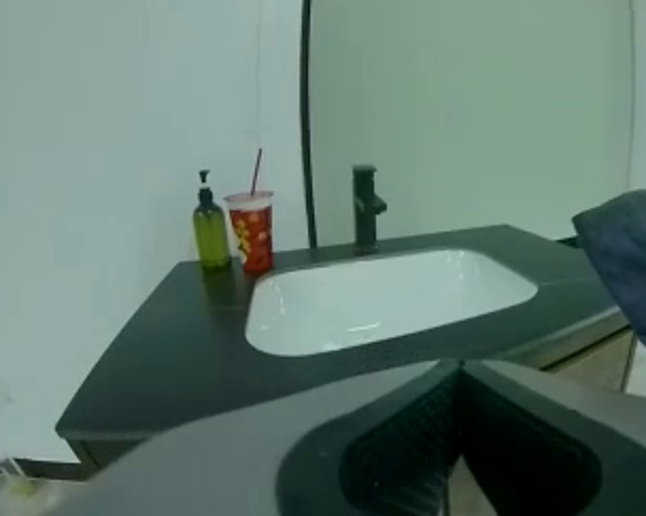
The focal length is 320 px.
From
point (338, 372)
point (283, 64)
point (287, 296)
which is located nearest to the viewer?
point (338, 372)

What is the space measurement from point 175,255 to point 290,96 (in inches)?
17.88

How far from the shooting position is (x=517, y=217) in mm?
1054

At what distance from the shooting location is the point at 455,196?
3.307ft

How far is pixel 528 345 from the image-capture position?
1.033ft

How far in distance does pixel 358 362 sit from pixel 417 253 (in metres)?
0.34

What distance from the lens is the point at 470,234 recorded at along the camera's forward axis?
69.3cm

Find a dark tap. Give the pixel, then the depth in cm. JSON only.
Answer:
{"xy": [364, 207], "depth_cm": 63.2}

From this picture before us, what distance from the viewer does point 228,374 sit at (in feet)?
1.15

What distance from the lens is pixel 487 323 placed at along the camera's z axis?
0.36m

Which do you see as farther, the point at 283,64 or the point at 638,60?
the point at 638,60

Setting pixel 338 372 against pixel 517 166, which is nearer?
pixel 338 372

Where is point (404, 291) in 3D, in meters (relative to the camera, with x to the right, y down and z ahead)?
(0.148, 0.066, 0.588)

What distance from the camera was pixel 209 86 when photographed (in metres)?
0.69

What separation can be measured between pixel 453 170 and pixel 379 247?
1.667 ft

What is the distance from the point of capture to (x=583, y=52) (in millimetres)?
824

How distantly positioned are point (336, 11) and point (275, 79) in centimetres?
34.3

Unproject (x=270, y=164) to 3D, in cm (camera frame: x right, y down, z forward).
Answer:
(-12.7, -21.2, 75.7)

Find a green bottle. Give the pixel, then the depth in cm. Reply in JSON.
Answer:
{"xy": [211, 232], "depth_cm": 61.0}
